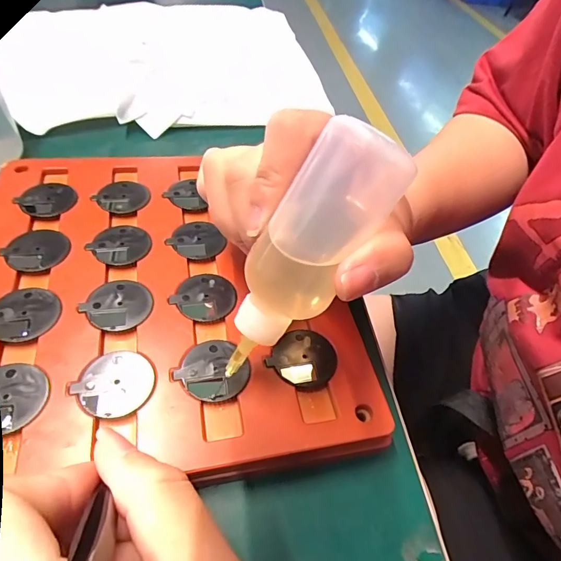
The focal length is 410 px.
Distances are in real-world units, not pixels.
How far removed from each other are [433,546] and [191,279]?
15.5cm

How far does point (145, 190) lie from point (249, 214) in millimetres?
117

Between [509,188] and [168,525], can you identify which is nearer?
[168,525]

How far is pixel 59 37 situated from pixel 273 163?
0.481 m

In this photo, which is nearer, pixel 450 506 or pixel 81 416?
pixel 81 416

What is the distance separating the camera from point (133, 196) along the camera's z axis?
0.239m

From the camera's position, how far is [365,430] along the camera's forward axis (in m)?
0.166

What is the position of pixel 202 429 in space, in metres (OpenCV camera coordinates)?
(-0.030, 0.058, 0.159)

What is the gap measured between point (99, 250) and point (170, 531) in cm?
15.0

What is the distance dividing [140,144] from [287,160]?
21.6 cm

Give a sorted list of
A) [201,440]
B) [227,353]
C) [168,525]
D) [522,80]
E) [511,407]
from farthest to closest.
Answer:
[522,80] → [511,407] → [227,353] → [201,440] → [168,525]

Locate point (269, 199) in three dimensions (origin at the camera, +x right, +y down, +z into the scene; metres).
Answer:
(-0.004, -0.029, 0.147)

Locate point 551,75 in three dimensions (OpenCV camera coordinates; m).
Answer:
(0.157, -0.119, 0.235)

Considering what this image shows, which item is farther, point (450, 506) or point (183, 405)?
point (450, 506)

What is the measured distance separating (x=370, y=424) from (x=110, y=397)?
0.106 m

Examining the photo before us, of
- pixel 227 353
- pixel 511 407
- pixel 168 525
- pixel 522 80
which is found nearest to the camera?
pixel 168 525

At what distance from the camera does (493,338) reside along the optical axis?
0.804 ft

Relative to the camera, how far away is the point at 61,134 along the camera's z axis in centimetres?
29.8

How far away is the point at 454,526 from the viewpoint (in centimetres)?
31.0

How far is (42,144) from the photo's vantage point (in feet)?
0.975

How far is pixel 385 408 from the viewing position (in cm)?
17.2

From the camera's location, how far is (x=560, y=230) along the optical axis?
19.6 cm

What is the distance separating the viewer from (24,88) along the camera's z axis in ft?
1.831
